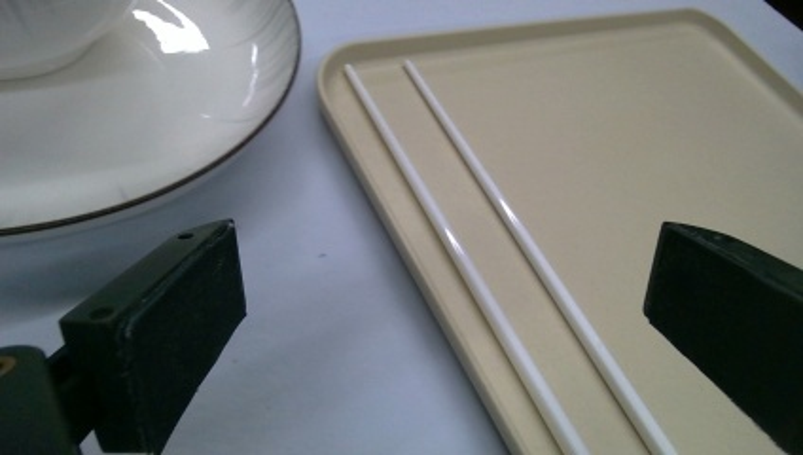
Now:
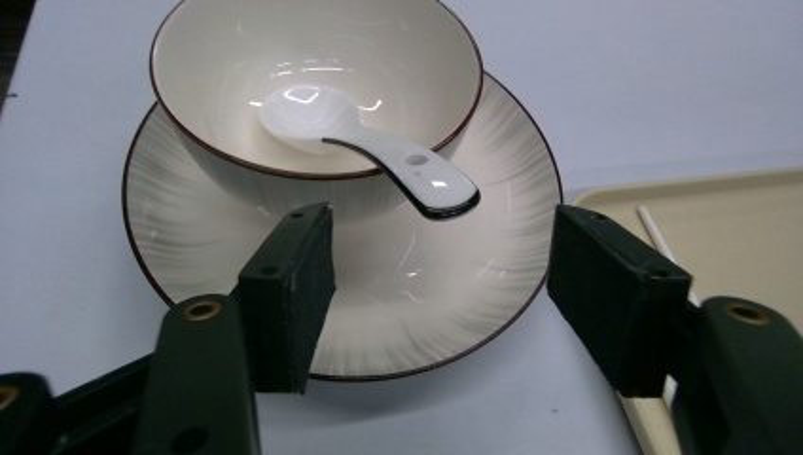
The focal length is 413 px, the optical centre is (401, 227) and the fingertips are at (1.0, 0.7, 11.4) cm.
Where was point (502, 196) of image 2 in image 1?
[245, 55]
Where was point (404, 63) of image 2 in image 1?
out of view
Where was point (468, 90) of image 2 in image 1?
out of view
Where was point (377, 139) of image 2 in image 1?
out of view
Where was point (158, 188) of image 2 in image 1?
out of view
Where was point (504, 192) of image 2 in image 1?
[247, 51]
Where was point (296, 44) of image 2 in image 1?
out of view
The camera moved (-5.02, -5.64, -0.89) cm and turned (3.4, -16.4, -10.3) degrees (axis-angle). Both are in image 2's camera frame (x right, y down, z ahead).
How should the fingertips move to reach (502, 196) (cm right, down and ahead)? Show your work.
Match in image 1: (245, 55)
Lens distortion: small
Corrected for the turn = (245, 55) rotated by (-3.4, 16.4, 10.3) degrees = (399, 78)
Parallax in y = 78 - 196 = -118 px
Pixels from centre = 78 - 227 = -149 px
Depth = (focal length × move down - pixels from centre × move ahead) / parallax = (413 × (-5.64) - (-149) × (-0.89)) / (-118) = (-2329.32 - 132.61) / (-118) = -2461.93 / (-118) = 20.9 cm
Right of the camera = (x - centre x) × depth / focal length = (502 - 401) × 20.9 / 413 = 5.1 cm
Down from the camera = (y - centre y) × depth / focal length = (196 - 227) × 20.9 / 413 = -1.6 cm
From the fingertips = (right, down, depth) - fingertips = (5.1, -1.6, 20.9) - (1.0, 0.7, 11.4) = (4.1, -2.3, 9.5) cm
If I closed now, would that point be between the fingertips? no
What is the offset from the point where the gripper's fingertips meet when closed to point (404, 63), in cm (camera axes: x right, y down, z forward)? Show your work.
Match in image 1: out of view, so can't triangulate
Estimated depth ≈ 17.8 cm
Right of the camera = (x - centre x) × depth / focal length = (404 - 401) × 17.8 / 413 = 0.1 cm
Down from the camera = (y - centre y) × depth / focal length = (63 - 227) × 17.8 / 413 = -7.1 cm
From the fingertips = (right, down, depth) - fingertips = (0.1, -7.1, 17.8) - (1.0, 0.7, 11.4) = (-0.9, -7.8, 6.4) cm
If I closed now, would that point be between the fingertips? no
